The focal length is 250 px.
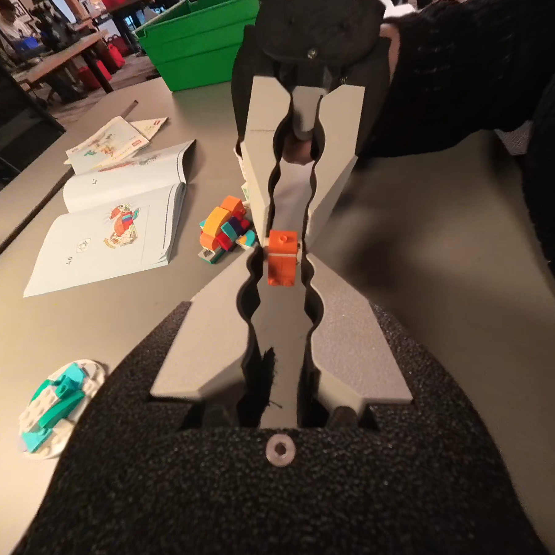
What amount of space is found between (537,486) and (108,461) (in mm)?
162

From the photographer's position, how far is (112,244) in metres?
0.27

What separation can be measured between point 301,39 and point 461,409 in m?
0.19

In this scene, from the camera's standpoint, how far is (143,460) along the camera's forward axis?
48 mm

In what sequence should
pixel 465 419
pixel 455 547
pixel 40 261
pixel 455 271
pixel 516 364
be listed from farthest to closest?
pixel 40 261
pixel 455 271
pixel 516 364
pixel 465 419
pixel 455 547

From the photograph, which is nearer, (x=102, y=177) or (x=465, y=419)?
(x=465, y=419)

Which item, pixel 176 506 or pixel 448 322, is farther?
pixel 448 322

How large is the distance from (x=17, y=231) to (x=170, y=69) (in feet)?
1.34

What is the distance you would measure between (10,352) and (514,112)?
1.673ft

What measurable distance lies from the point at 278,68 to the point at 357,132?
0.221ft

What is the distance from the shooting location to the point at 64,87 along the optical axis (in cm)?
414.0

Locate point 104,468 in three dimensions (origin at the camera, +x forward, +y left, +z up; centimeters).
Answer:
(5.0, 3.5, -3.9)

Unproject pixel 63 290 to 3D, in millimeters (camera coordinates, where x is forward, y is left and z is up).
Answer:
(256, 219, -15)

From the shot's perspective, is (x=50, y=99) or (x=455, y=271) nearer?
(x=455, y=271)

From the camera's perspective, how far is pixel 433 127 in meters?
0.24

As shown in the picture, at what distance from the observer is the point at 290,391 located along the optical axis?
14.8cm

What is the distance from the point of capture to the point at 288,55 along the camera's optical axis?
146 mm

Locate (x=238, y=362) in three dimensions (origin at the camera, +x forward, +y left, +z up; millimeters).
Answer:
(71, 11, -25)

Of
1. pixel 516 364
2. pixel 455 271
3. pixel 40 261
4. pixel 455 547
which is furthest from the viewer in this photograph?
pixel 40 261

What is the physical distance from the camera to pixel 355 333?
81 millimetres

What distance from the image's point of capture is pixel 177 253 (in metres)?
0.24

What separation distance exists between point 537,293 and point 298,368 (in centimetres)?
14.8

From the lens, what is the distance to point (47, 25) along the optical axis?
2295mm
